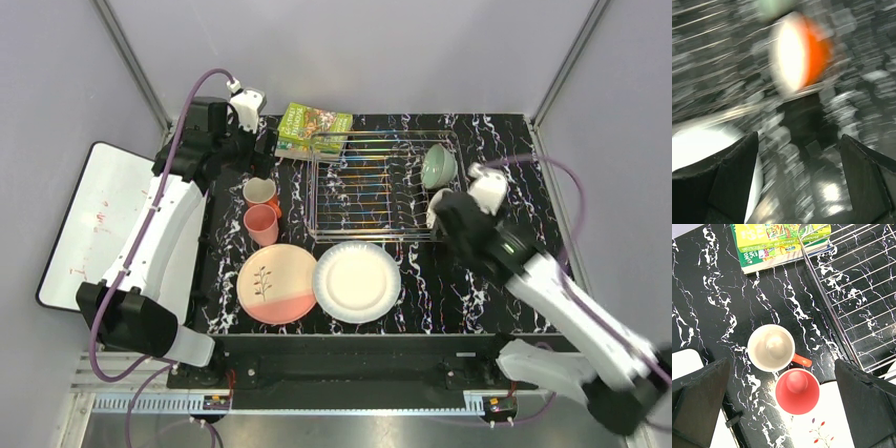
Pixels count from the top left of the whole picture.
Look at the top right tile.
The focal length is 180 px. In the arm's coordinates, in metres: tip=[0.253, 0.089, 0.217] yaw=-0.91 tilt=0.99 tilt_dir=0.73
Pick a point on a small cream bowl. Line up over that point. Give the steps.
Small cream bowl: at (798, 51)
Going straight down, the gripper lands at: (809, 136)
Offset right in the picture: about -0.008 m
Offset up in the picture: about 0.118 m
Picture right, in the arm's axes = (cos(yaw), sin(yaw)) = (cos(-0.91), sin(-0.91)) = (0.614, -0.790)
Picture up, in the arm's axes = (-sin(yaw), cos(yaw)) = (0.790, 0.614)
Move = offset right * picture right + offset up * picture up = -0.008 * (0.614, -0.790) + 0.118 * (0.790, 0.614) = (0.088, 0.079) m
Target = tip + move = (0.253, 0.089) + (0.088, 0.079) = (0.341, 0.168) m
Length of the move = sqrt(0.088^2 + 0.079^2) = 0.118 m
Lined up already (within 0.02 m)? 0.118 >= 0.02, so no
